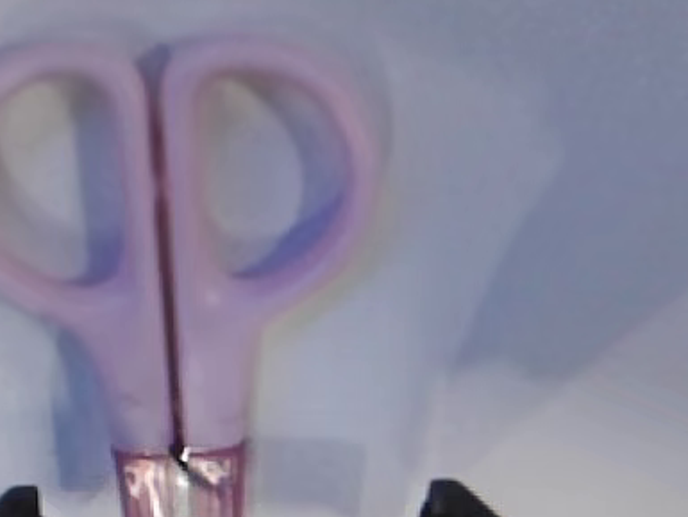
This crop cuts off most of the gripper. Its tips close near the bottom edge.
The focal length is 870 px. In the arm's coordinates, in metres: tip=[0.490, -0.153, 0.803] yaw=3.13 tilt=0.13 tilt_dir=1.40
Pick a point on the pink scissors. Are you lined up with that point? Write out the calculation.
Pink scissors: pixel (176, 467)
Going straight down, the gripper lands at: (227, 480)
Gap right in the picture ≈ -0.008 m
Gap up in the picture ≈ 0.003 m
Picture right, in the arm's axes = (cos(yaw), sin(yaw)) = (cos(3.13), sin(3.13)) = (-1.000, 0.012)
Picture up, in the arm's axes = (-sin(yaw), cos(yaw)) = (-0.012, -1.000)
Move = gap right × picture right + gap up × picture up = -0.008 × (-1.000, 0.012) + 0.003 × (-0.012, -1.000) = (0.008, -0.003) m
Target = tip + move = (0.490, -0.153) + (0.008, -0.003) = (0.498, -0.156) m
Length of the move = √(0.008² + (-0.003)²) = 0.009 m
Lined up (within 0.02 m)? 0.009 < 0.02, so yes
